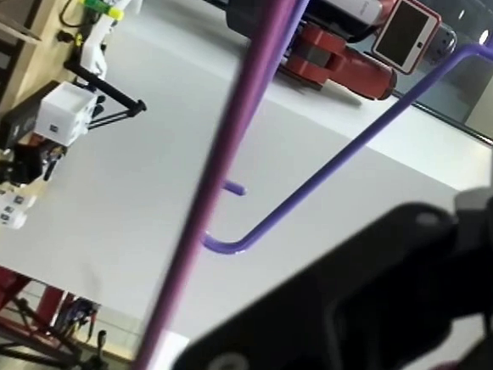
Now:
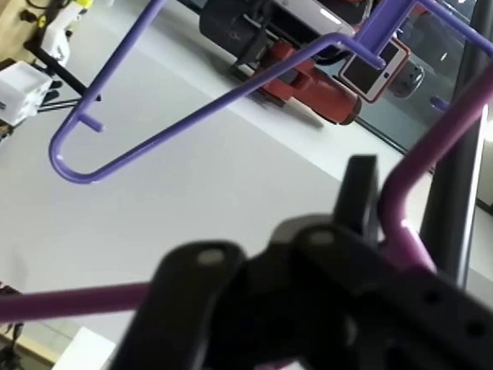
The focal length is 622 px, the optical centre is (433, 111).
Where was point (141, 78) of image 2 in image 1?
[179, 81]
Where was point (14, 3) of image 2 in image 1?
[50, 26]
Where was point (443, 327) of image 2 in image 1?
on the gripper
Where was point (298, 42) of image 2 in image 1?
[326, 23]
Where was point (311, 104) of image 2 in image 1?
[348, 84]
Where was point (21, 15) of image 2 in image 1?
[58, 36]
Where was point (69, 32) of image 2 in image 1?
[103, 46]
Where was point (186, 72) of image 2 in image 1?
[222, 69]
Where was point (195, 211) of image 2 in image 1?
[252, 204]
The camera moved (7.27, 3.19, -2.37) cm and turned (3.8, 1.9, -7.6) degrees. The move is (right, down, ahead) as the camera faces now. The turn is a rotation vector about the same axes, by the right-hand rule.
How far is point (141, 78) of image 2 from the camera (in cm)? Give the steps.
In image 1: (179, 81)
Lens distortion: small
Corrected for the turn = (179, 81) rotated by (-3.8, -1.9, 7.6) degrees = (159, 87)
Disparity in x = 159 − 141 = 18 px
Pixels from centre = 159 − 433 = -274 px
Depth = (focal length × move right − pixels from centre × move ahead) / disparity = (622 × 7.27 − (-274) × (-2.37)) / 18 = (4521.94 − 649.38) / 18 = 3872.56 / 18 = 215.1 cm
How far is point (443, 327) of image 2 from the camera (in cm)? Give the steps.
In image 1: it moves with the camera, so can't triangulate
Depth ≈ 8.4 cm
